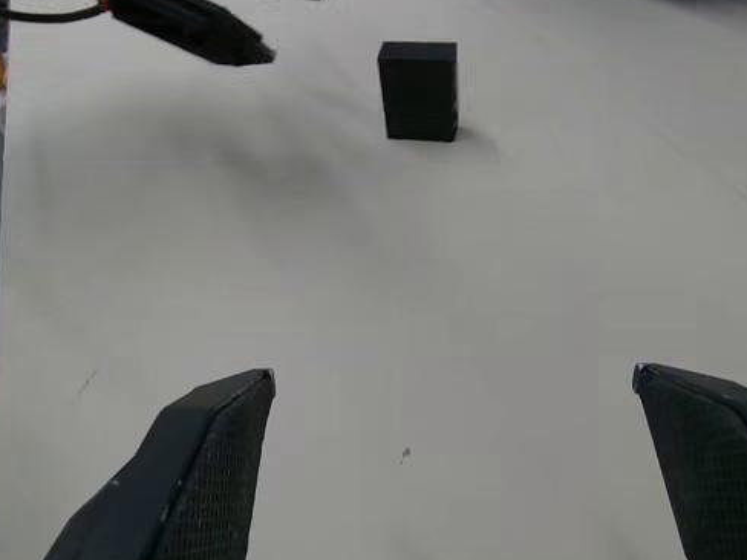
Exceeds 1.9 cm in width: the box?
Yes
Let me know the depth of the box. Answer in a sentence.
I'd estimate 34.3 cm.
